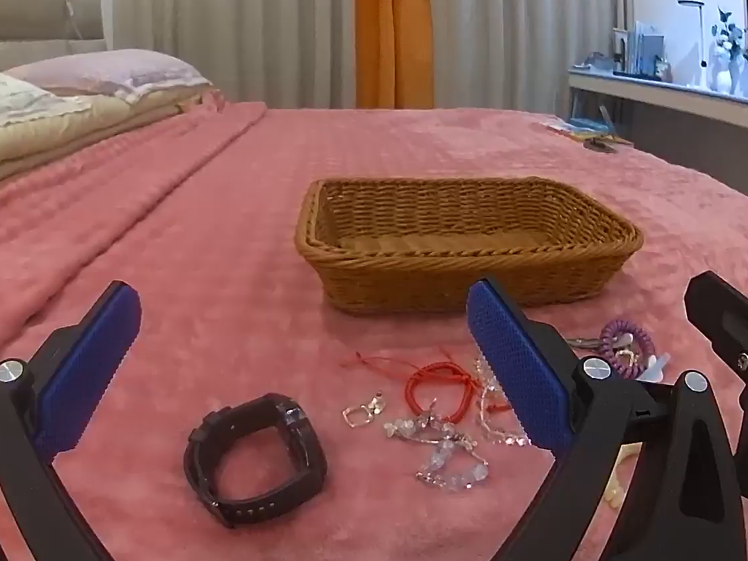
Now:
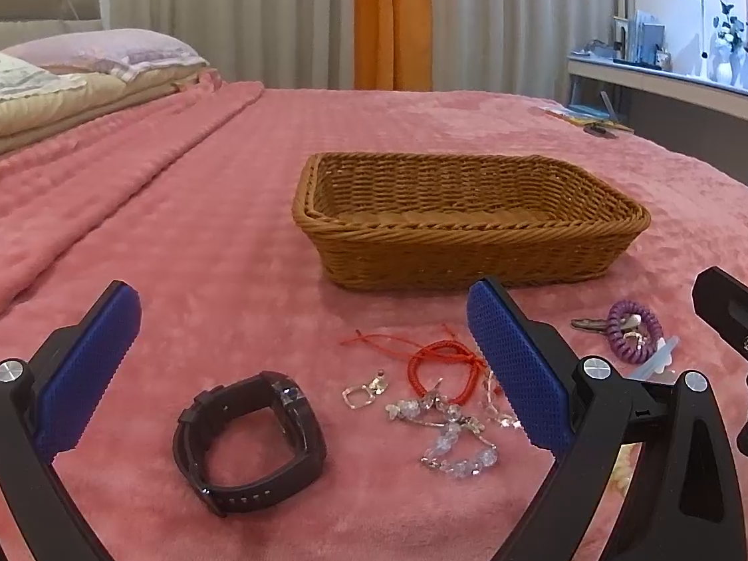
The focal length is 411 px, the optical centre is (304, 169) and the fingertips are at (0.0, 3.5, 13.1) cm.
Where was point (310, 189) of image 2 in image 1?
[311, 217]
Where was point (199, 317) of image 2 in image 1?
[206, 340]
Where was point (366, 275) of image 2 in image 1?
[366, 300]
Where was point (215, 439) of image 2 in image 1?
[224, 456]
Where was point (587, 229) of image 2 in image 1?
[580, 252]
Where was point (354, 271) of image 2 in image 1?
[355, 296]
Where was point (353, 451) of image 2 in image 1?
[352, 466]
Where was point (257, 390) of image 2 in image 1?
[262, 411]
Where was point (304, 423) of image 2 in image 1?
[306, 441]
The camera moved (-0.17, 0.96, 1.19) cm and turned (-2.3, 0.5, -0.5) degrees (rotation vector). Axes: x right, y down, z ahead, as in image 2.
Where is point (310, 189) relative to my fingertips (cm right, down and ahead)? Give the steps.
Match in image 1: (311, 217)
Lens distortion: too large to triangulate
Depth ≈ 31.3 cm
Right of the camera = (x - centre x) * depth / focal length = (310 - 304) * 31.3 / 411 = 0.5 cm
Down from the camera = (y - centre y) * depth / focal length = (189 - 169) * 31.3 / 411 = 1.5 cm
Offset = (right, down, depth) - fingertips = (0.5, 1.5, 31.3) - (0.0, 3.5, 13.1) = (0.5, -2.0, 18.2) cm
Between the fingers? no
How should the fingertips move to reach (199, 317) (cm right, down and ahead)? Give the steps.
Match in image 1: (206, 340)
Lens distortion: too large to triangulate
Depth ≈ 25.5 cm
Right of the camera ≈ -7.0 cm
Down from the camera ≈ 9.8 cm
Offset = (right, down, depth) - fingertips = (-7.0, 9.8, 25.5) - (0.0, 3.5, 13.1) = (-7.0, 6.3, 12.4) cm
Between the fingers? no
